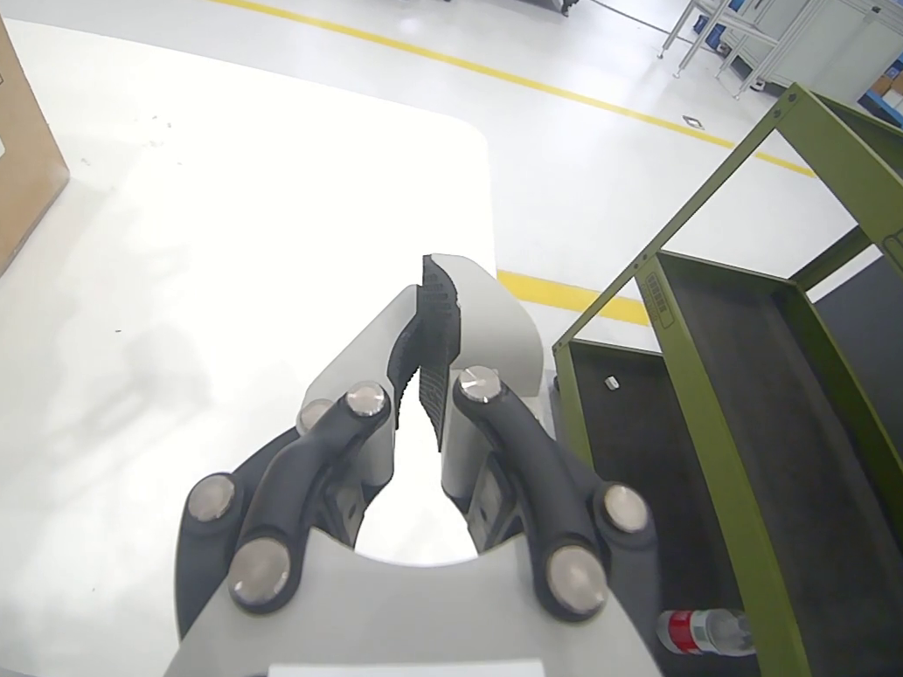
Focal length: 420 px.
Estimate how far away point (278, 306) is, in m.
0.349
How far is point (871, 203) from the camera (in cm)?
44.7
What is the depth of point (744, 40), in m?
3.121
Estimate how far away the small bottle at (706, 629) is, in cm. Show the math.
Real span ≈ 6.3 cm
Opposite edges: (706, 610), (706, 652)
Span in pixels = 652 - 610 = 42 px
Distance from the camera = focal length * real span / span in pixels = 420 * 6.3 / 42 = 63.0 cm
